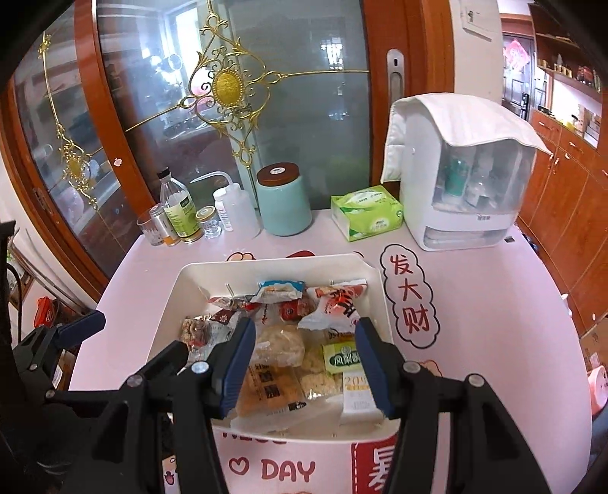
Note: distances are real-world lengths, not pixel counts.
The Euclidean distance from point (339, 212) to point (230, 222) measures 24.5 centimetres.
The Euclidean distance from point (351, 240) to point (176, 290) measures 34.5 centimetres.
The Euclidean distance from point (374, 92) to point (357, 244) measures 33.1 centimetres.
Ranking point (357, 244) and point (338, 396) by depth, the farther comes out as point (357, 244).
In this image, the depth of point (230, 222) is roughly 50.7 centimetres.
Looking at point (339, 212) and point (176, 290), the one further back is point (339, 212).
